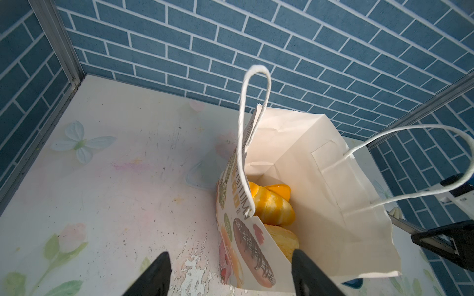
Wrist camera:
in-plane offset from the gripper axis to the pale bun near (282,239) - right 3 inches and down 4 inches
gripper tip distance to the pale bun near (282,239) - 6 inches
